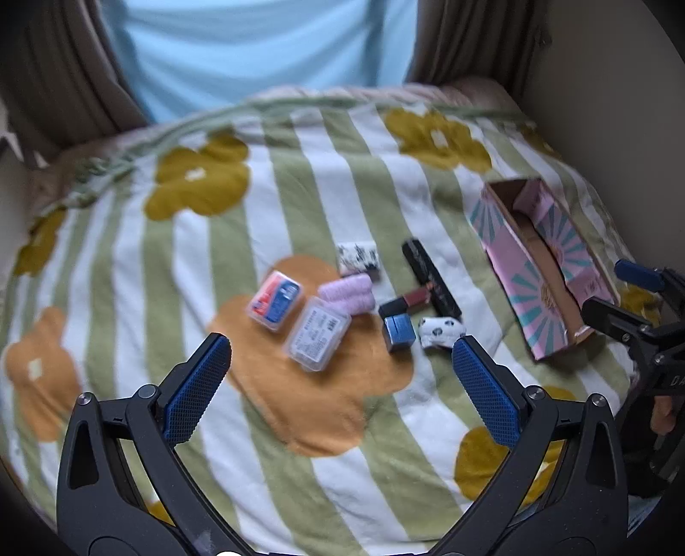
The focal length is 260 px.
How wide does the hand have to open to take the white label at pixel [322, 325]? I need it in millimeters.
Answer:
Roughly 42 mm.
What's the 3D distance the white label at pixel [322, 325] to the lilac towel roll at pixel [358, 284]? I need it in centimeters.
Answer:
Roughly 7.5 cm.
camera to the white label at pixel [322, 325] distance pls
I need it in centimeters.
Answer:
Roughly 32.6 cm.
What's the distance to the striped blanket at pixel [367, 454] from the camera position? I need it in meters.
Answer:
Roughly 0.260 m.
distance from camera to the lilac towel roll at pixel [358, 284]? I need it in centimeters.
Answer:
Roughly 35.8 cm.
